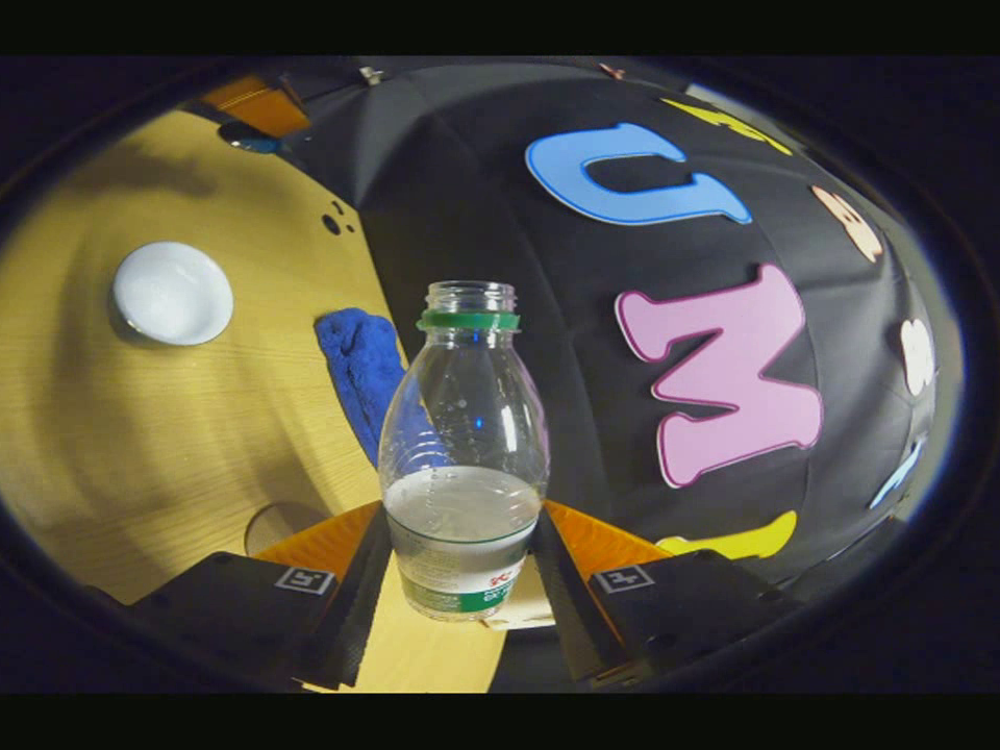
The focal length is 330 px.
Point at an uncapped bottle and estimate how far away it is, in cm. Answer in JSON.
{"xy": [465, 458], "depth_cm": 9.9}
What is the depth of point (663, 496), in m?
0.473
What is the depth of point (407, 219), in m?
0.449
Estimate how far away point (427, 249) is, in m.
0.479
